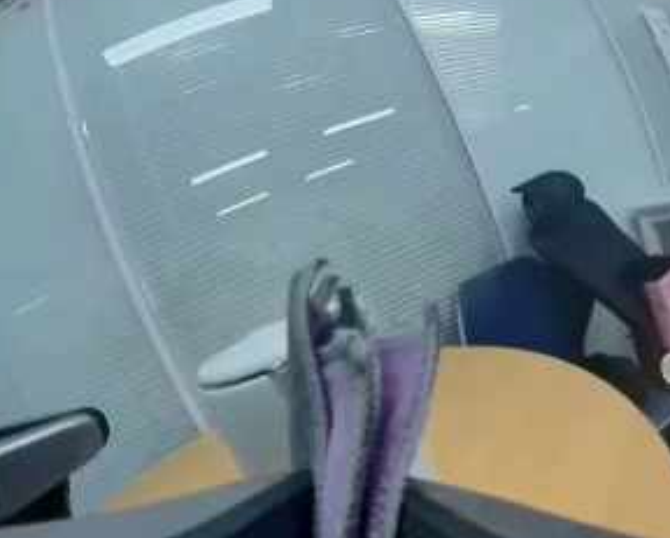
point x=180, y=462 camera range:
76 cm
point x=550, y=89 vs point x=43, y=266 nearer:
point x=43, y=266
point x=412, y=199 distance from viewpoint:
105 cm
